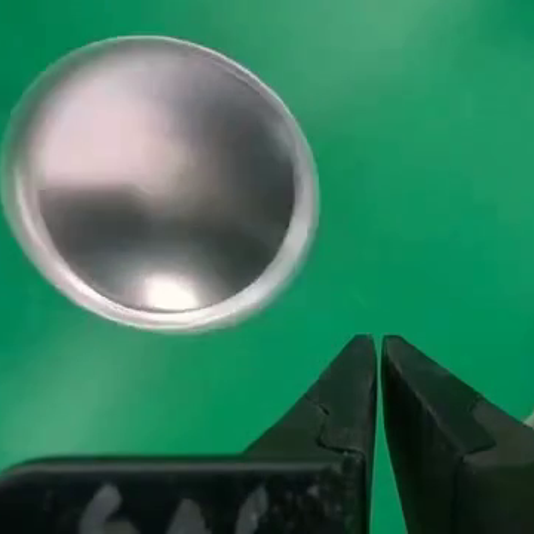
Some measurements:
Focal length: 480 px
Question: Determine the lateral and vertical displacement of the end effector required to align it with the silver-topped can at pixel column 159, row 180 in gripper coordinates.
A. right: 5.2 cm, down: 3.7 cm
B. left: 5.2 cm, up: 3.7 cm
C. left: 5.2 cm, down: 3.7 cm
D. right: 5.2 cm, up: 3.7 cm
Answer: B

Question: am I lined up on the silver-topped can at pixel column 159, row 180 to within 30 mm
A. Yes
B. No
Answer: B

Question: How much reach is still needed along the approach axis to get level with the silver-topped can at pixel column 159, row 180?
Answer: 1.8 cm

